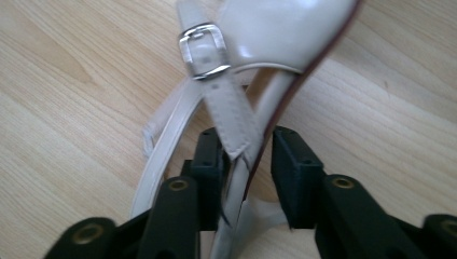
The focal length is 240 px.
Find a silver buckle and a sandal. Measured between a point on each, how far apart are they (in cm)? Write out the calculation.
Silver buckle: at (194, 33), depth ≈ 7.9 cm
Sandal: at (281, 33), depth ≈ 8.4 cm
Offset in the image plane ≈ 3.1 cm
Depth offset = 8.4 − 7.9 = 0.5 cm
Distance = √(offset in the image plane² + depth offset²) = √(3.1² + 0.5²) = 3.1 cm
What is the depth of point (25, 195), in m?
0.147
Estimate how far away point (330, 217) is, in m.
0.062
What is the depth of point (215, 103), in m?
0.080
